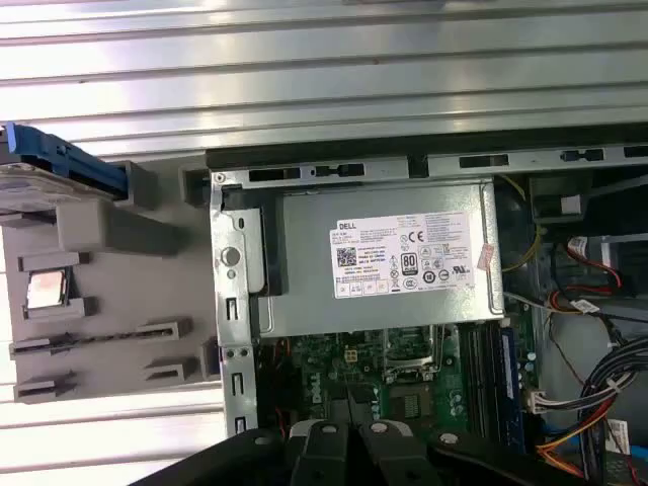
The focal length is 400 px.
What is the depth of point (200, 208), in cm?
36.9
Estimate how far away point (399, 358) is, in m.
0.359
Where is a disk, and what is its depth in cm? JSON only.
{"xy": [43, 174], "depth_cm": 24.2}
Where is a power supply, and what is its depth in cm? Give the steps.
Position in the image: (390, 258)
Opposite edges: (276, 264), (497, 245)
Apparent size = sqrt((497 - 276)^2 + (264 - 245)^2) = 222 px
Real size: about 12.2 cm
Depth = focal length * real size / apparent size = 400 * 12.2 / 222 = 22.0 cm
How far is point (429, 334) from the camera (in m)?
0.359
